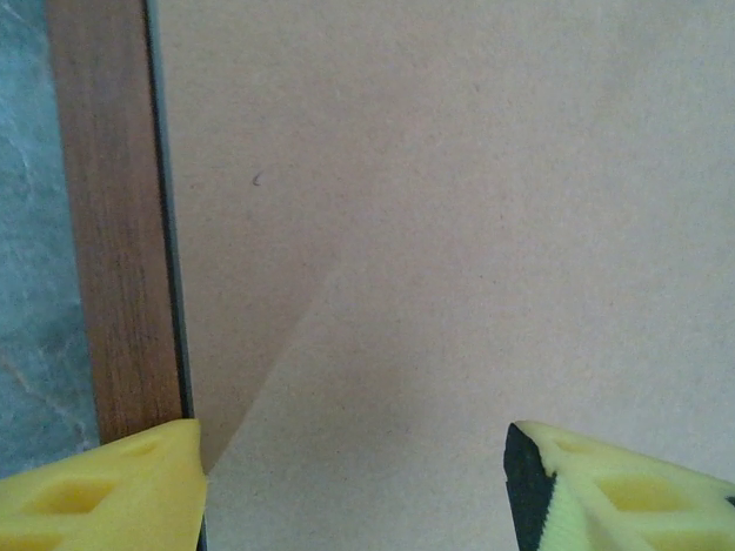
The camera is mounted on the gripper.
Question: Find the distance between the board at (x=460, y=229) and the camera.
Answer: Approximately 0.125 m.

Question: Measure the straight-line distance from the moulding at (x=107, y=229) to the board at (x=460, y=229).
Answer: Approximately 0.084 m.

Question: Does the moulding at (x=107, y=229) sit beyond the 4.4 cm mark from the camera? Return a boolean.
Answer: True

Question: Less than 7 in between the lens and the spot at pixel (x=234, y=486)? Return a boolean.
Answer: True

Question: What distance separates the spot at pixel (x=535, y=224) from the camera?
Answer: Approximately 0.134 m.

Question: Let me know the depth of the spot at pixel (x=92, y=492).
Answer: Approximately 0.072 m.

